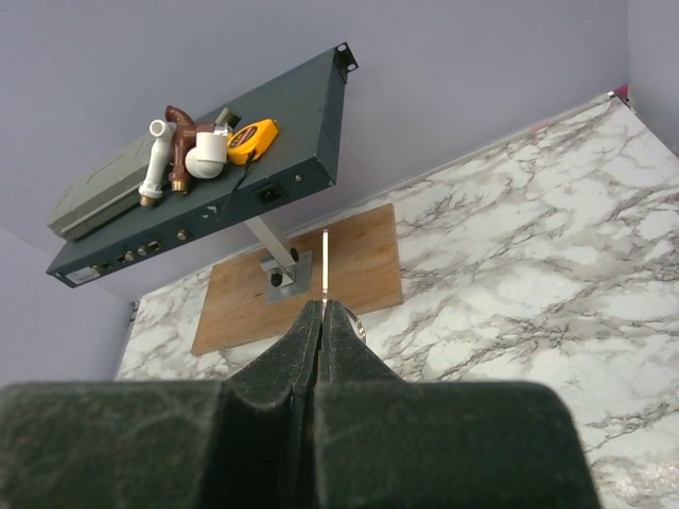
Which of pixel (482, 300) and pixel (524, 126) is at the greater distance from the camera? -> Pixel (524, 126) is more distant.
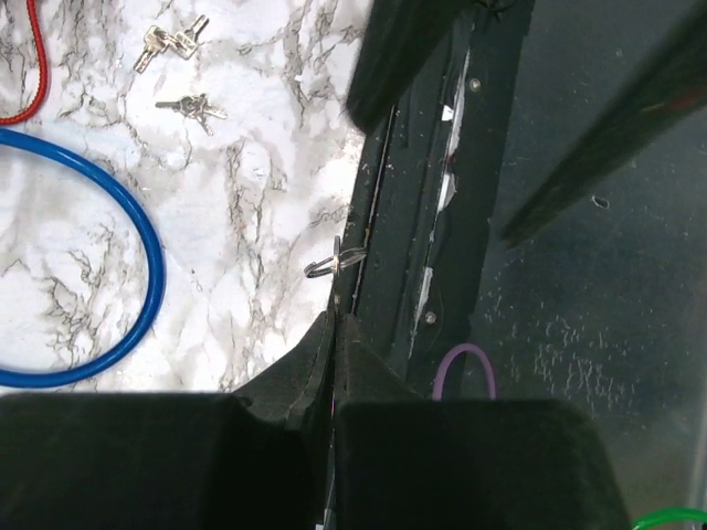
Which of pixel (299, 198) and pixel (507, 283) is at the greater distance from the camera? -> Pixel (507, 283) is more distant.
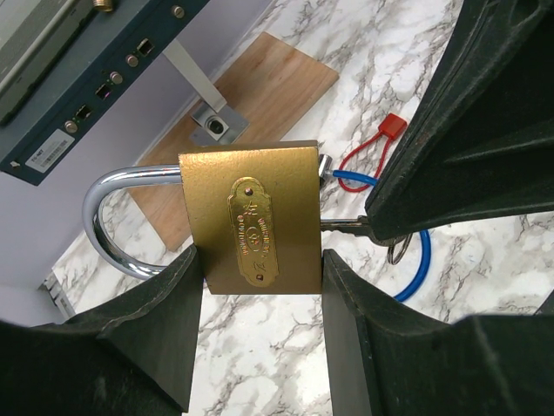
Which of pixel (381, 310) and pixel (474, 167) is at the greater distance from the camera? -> Pixel (474, 167) is more distant.
